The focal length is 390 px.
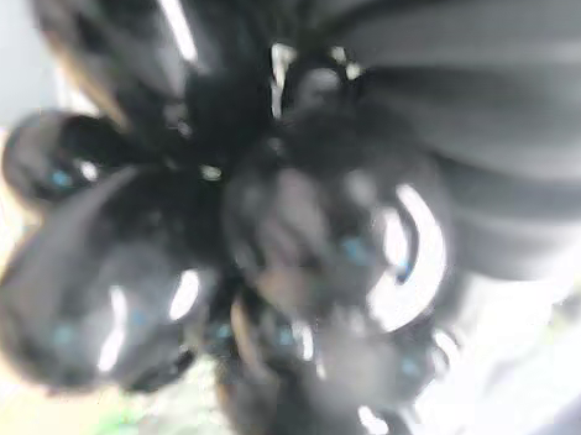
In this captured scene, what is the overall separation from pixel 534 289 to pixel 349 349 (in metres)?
0.041

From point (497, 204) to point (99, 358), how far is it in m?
0.062

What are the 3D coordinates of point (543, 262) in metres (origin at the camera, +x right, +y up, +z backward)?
(0.044, -0.008, -0.067)

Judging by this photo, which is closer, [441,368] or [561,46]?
[561,46]

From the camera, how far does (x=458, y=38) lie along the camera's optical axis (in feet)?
0.172

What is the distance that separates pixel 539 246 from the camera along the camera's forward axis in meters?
0.065

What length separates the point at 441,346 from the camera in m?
0.074

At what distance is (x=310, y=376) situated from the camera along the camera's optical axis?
0.060 meters

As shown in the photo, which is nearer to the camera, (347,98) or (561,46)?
(561,46)

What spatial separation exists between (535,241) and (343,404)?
41 millimetres

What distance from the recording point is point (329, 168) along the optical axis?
0.052m

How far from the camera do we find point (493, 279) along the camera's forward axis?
0.073 m

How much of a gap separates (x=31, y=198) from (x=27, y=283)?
2.4 centimetres

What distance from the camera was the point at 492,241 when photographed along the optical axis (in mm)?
66

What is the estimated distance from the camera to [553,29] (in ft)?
0.154

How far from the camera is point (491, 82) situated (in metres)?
0.054

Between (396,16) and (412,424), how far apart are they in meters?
0.071

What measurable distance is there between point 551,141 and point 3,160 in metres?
0.088

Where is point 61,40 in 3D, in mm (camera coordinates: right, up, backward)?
(-34, 26, -61)

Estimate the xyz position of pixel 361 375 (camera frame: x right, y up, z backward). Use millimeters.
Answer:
(12, -26, -61)
